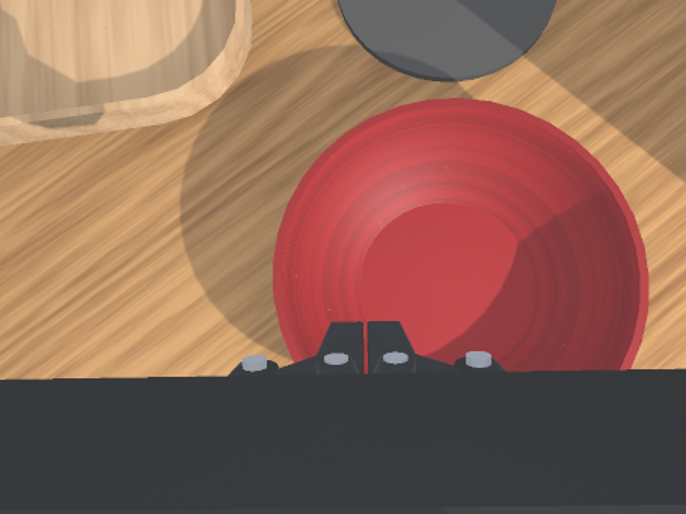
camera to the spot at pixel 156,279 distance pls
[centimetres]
About 25.9cm.

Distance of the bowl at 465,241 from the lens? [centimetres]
About 25.4cm from the camera.

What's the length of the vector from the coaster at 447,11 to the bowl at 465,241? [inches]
Around 4.0in, point to point.

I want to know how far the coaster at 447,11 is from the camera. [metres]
Roughly 0.275m from the viewpoint.

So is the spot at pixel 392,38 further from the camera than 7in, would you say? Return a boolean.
True

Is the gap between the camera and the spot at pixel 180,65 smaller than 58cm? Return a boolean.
True

